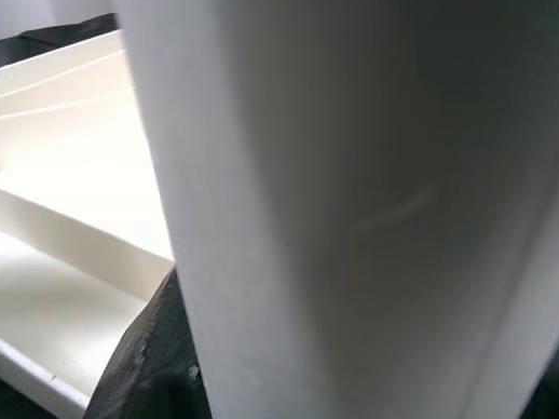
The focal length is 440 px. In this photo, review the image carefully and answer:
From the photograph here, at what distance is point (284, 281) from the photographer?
55mm

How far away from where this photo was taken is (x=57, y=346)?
0.173 m

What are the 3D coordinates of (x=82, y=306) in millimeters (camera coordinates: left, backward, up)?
(86, -192, -42)

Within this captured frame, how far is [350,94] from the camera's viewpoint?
0.147 ft

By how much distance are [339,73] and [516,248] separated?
0.104 feet

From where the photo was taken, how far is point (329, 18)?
0.042 meters

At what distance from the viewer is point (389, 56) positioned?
0.141 feet

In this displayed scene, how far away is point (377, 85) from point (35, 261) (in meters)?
0.219

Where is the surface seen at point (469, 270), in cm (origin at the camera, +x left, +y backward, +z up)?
(-2.4, -5.3, -0.8)

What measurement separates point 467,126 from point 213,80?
28 millimetres

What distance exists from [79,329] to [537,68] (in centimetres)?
18.6

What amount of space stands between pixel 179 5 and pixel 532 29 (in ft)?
0.119

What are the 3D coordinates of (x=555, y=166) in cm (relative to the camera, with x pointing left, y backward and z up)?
(-3.3, -5.1, 0.5)

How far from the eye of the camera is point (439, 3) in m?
0.041

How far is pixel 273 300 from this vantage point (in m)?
0.056

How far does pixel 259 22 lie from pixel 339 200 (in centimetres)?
2.1

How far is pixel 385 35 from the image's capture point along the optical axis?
0.042 metres

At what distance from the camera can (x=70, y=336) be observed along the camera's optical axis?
0.178 m
